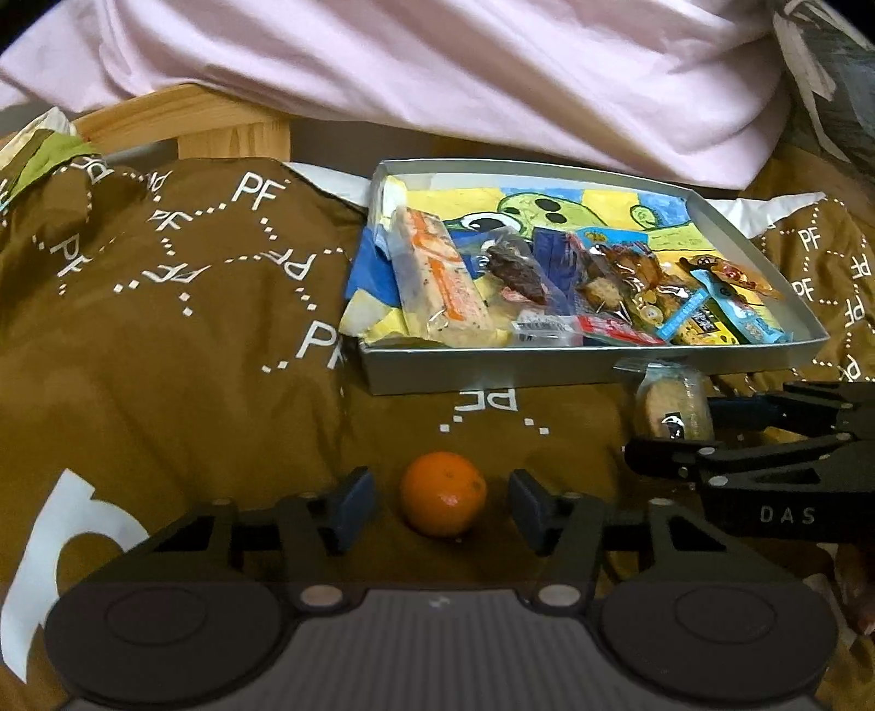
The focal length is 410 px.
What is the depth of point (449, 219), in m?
0.332
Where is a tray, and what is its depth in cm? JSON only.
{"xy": [493, 372], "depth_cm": 20.5}
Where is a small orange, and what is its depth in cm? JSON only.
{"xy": [443, 501], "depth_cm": 14.3}
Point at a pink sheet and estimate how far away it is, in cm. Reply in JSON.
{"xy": [493, 71], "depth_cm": 29.2}
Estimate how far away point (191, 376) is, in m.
0.152
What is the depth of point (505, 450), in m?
0.187
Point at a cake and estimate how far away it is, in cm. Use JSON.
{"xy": [670, 402], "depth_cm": 18.3}
